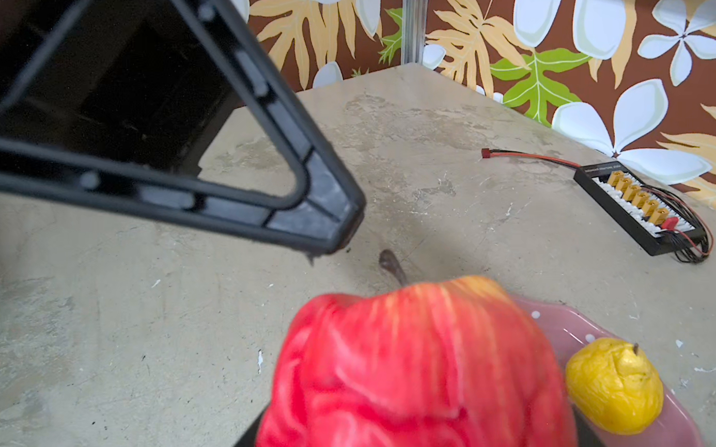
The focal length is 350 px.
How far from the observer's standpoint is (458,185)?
0.434 meters

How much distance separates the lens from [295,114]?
2.96 inches

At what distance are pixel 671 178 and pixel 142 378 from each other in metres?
0.648

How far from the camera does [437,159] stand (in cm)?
47.6

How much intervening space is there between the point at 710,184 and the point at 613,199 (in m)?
0.174

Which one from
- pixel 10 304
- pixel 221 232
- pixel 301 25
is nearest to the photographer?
pixel 221 232

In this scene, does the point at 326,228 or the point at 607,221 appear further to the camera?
the point at 607,221

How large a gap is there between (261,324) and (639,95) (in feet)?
1.817

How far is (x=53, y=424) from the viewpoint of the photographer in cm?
27.4

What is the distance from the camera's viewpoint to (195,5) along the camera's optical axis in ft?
0.237

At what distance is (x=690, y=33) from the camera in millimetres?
364

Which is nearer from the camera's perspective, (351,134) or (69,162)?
(69,162)

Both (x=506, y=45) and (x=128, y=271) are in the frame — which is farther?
(x=506, y=45)

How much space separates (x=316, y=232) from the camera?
7.9 centimetres

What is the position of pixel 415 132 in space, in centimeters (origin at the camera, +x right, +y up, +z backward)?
(9.1, 13.3, -53.0)

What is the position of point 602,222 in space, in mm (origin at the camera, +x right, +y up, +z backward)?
(287, 1, -371)

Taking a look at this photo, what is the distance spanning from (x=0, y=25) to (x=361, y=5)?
2.324ft

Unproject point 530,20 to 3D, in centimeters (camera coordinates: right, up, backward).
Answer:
(28.6, 31.4, -52.9)

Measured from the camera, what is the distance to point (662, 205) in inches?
14.25

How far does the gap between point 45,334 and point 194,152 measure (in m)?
0.296

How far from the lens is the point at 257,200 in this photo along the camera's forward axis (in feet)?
0.251

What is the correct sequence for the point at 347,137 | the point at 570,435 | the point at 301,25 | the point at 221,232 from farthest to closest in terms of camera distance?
1. the point at 301,25
2. the point at 347,137
3. the point at 221,232
4. the point at 570,435

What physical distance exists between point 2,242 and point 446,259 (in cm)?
44.5
